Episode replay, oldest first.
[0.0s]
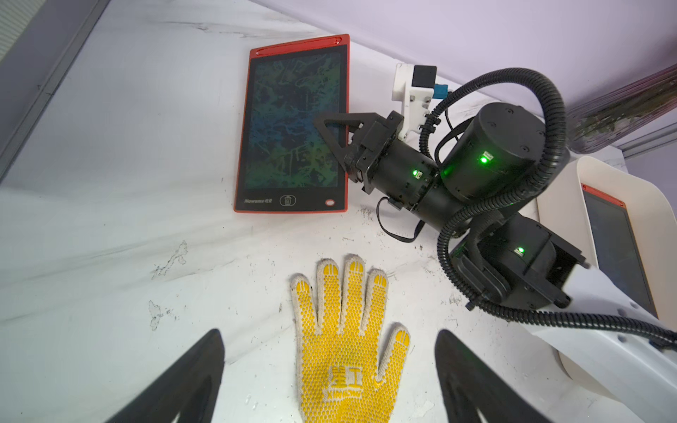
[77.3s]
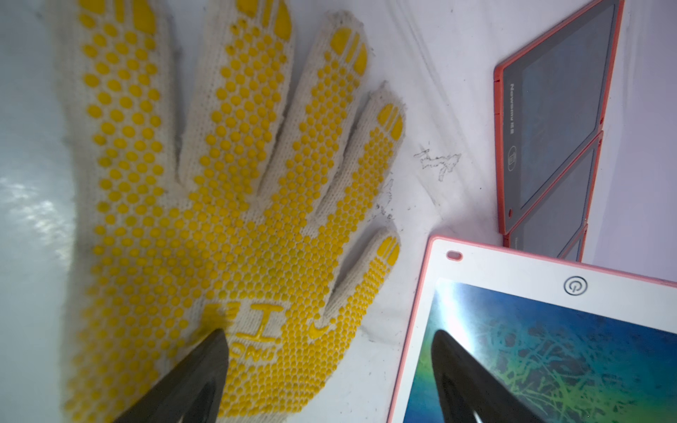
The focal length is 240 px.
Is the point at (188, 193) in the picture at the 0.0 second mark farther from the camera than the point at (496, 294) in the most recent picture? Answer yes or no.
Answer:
yes
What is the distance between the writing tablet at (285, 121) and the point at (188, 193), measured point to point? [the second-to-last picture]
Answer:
147 mm
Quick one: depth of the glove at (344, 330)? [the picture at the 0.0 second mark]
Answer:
292 mm
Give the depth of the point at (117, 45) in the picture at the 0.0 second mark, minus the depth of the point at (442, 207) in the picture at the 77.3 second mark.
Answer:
149 mm
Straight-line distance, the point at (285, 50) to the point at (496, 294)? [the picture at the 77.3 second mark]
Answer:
185 mm
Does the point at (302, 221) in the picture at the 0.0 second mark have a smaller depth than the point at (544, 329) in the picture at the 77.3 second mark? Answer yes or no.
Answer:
no
